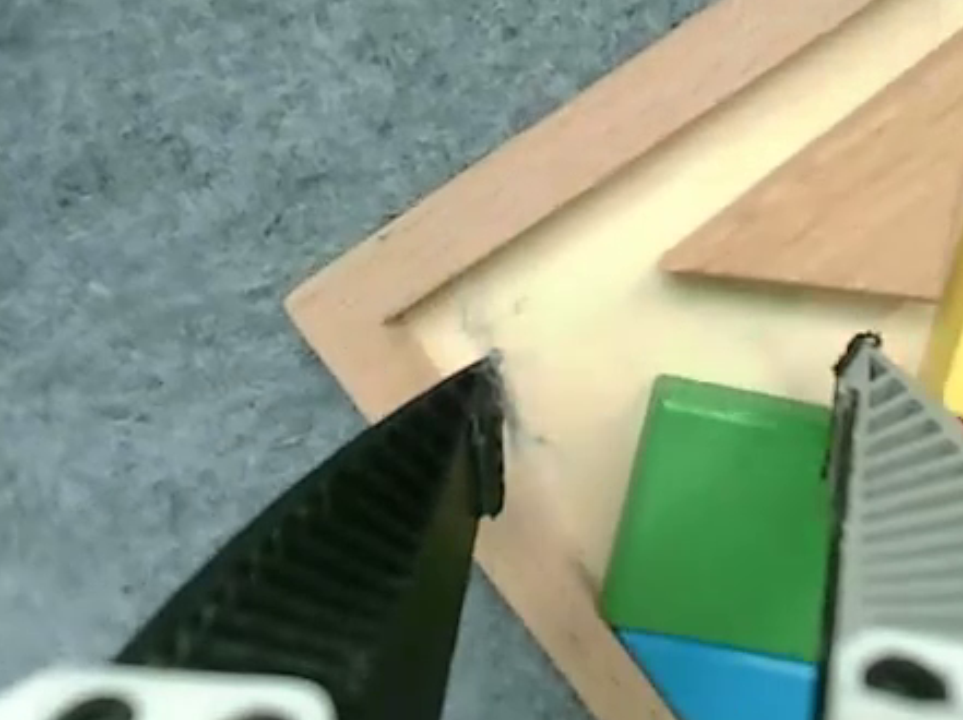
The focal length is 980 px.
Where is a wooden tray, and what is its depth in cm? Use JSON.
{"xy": [734, 51], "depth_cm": 11.7}
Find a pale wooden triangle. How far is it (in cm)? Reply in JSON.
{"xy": [859, 195], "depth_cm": 12.1}
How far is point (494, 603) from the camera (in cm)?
14.6
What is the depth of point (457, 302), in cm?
13.2
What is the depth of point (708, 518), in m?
0.129
